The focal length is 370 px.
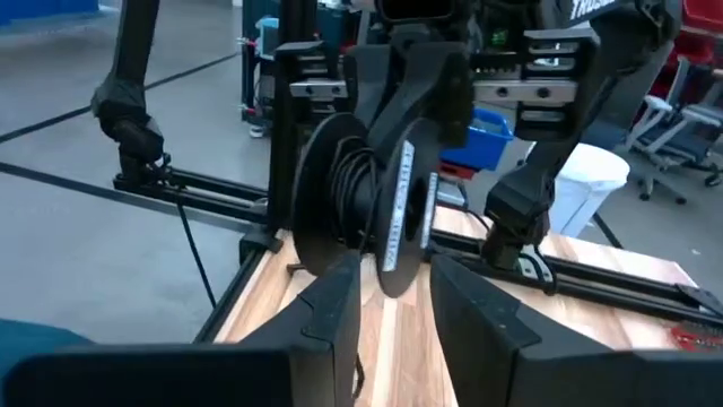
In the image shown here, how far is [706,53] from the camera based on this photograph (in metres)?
3.340

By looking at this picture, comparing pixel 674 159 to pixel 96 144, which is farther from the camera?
pixel 674 159

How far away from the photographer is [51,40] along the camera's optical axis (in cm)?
340.4

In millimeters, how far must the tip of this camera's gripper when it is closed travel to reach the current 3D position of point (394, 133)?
77

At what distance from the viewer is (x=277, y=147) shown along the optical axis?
0.510 meters

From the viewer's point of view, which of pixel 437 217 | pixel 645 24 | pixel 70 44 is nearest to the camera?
pixel 645 24

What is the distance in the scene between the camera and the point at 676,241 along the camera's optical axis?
2447 millimetres

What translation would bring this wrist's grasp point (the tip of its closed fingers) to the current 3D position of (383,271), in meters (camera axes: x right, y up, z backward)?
(-0.003, -0.004, -0.017)

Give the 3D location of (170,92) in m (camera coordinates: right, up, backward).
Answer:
(-1.517, 0.893, -2.853)

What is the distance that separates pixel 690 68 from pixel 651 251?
77.61 inches

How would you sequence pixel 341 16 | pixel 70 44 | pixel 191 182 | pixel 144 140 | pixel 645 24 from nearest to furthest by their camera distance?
pixel 645 24 → pixel 144 140 → pixel 191 182 → pixel 341 16 → pixel 70 44

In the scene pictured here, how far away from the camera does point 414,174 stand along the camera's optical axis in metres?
0.139

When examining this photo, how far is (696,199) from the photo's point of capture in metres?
3.116

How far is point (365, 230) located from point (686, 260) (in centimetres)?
295.4

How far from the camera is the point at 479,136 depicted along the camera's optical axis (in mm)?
1857

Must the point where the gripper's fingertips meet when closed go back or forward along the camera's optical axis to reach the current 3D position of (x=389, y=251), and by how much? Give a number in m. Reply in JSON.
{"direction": "forward", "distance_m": 0.021}

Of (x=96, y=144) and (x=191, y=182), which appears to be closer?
(x=191, y=182)

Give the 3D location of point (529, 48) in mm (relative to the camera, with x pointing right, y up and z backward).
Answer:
(84, 79, -182)

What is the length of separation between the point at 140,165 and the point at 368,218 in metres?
0.569

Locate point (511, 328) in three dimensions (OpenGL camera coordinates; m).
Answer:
(0.026, -0.022, -0.064)

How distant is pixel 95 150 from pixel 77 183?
1.133 feet

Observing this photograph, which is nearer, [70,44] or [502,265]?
[502,265]

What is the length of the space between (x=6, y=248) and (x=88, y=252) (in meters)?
0.278

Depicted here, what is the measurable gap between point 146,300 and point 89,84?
232.2 cm

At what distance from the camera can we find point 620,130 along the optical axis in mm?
2440

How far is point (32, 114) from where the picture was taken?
2.221m

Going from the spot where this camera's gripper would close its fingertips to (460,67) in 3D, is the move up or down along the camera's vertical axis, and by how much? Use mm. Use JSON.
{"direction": "up", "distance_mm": 87}
